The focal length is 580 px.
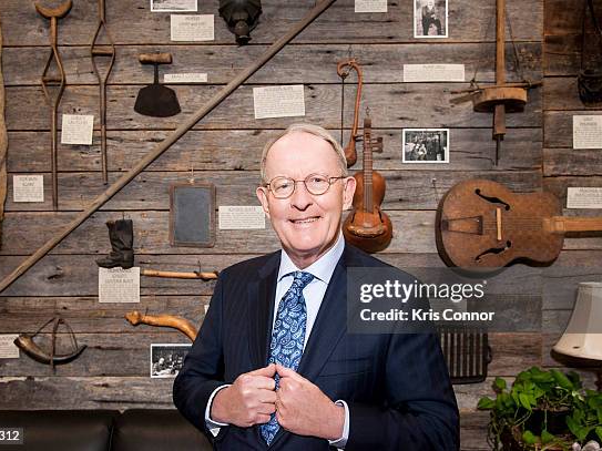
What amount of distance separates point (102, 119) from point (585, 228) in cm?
215

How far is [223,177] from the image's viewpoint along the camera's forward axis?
102 inches

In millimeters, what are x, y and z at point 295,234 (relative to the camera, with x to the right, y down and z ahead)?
(-14, 22, 1408)

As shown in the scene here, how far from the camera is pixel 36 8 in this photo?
8.45 feet

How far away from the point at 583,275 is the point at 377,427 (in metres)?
1.82

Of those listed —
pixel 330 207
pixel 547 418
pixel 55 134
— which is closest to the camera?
pixel 330 207

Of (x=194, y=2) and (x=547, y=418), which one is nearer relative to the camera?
(x=547, y=418)

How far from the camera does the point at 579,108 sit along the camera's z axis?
2673 mm

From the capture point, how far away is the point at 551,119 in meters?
2.67

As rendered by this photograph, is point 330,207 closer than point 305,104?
Yes

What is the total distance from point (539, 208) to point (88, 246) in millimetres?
1990

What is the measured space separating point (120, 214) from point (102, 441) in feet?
3.17

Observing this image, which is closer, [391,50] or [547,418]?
[547,418]

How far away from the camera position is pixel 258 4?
97.9 inches

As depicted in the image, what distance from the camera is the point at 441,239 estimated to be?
8.13 feet

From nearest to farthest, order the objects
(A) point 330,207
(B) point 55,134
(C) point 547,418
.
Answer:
(A) point 330,207
(C) point 547,418
(B) point 55,134

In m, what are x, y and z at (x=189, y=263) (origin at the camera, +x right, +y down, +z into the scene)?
(-0.50, 0.17, 2.58)

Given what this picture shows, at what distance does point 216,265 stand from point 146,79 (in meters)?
0.90

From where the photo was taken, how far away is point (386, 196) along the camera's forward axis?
2.60 meters

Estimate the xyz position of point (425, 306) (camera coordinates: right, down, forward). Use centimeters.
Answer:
(30, 20, 140)

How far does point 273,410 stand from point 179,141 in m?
1.63

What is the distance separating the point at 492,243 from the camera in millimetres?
2448

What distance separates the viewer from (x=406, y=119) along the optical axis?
2.60 m
